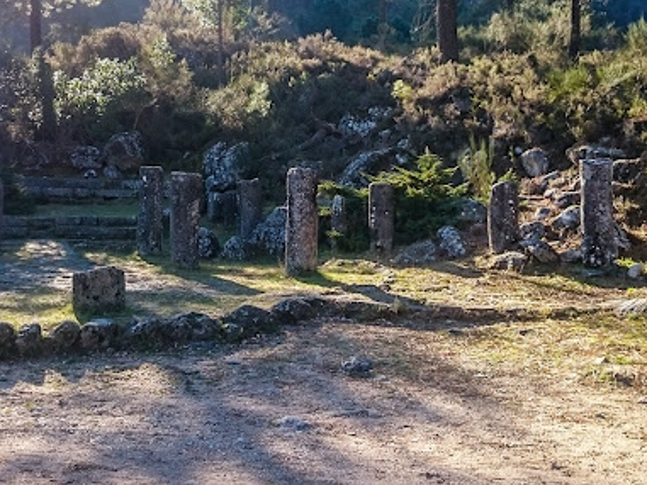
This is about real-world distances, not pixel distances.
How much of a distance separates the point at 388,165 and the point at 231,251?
16.6 feet

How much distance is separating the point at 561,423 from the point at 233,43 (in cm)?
2535

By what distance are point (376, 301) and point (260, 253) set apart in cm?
544

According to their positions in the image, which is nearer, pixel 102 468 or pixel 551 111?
pixel 102 468

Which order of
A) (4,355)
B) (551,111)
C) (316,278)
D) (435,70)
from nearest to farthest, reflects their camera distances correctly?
1. (4,355)
2. (316,278)
3. (551,111)
4. (435,70)

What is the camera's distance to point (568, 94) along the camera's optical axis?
620 inches

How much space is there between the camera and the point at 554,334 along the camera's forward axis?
7246 mm

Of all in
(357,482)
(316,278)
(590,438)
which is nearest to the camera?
(357,482)

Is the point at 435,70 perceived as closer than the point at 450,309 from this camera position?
No

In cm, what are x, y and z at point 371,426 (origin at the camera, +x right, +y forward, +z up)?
(28, 495, -109)

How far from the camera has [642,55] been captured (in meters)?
16.3

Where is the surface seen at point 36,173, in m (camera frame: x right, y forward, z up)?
(-7.40, 20.99, 1.77)

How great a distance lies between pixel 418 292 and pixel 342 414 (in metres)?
4.25

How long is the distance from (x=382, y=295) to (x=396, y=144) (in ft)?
31.5

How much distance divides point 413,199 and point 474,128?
433 cm

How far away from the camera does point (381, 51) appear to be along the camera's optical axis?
27377 millimetres

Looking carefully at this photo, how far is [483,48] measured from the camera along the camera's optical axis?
75.2 feet

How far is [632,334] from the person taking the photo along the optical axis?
7085mm

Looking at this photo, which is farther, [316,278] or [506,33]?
[506,33]

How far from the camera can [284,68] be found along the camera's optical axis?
2414 centimetres

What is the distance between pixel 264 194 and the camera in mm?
19017

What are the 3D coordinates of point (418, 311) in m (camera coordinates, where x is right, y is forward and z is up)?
(0.92, 8.12, -0.67)

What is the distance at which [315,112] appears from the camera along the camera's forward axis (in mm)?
21789
